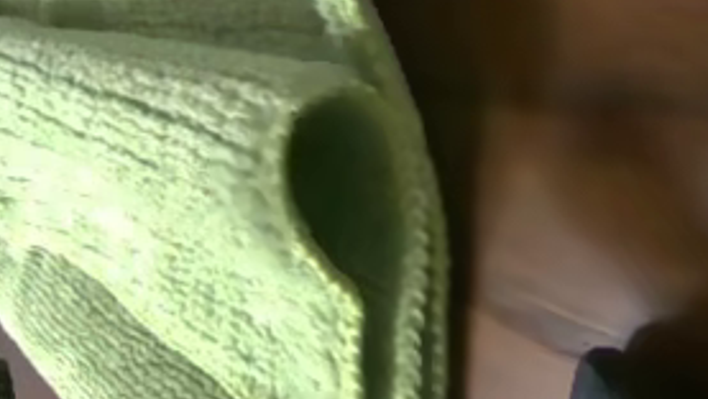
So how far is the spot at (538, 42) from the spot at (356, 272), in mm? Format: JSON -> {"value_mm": 41}
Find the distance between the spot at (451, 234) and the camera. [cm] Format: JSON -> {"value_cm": 11.7}
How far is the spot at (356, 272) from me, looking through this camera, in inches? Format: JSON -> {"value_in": 4.7}
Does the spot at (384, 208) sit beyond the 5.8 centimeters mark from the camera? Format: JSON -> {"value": true}
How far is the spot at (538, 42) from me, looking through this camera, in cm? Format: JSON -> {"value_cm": 10.2}
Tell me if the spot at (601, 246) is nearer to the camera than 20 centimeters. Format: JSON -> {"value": true}
